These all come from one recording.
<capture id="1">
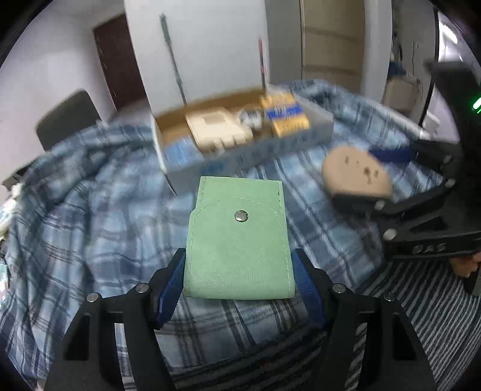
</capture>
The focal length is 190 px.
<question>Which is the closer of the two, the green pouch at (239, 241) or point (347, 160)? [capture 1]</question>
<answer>The green pouch at (239, 241).</answer>
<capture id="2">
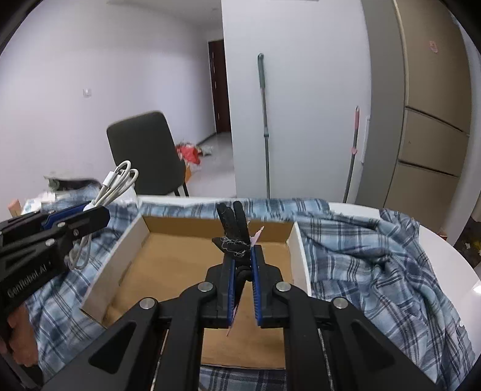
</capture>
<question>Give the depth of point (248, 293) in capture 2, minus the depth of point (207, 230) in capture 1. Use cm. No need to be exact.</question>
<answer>8 centimetres.</answer>
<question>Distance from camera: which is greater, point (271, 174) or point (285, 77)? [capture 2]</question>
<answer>Point (271, 174).</answer>
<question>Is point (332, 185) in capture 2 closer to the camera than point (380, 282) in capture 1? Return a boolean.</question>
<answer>False</answer>
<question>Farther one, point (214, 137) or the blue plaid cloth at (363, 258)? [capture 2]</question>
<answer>Point (214, 137).</answer>
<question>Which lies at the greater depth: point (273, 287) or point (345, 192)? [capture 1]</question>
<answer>Point (345, 192).</answer>
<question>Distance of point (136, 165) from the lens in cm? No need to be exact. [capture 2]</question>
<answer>About 92 centimetres.</answer>
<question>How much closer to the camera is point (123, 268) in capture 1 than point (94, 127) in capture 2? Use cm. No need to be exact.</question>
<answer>115 centimetres.</answer>
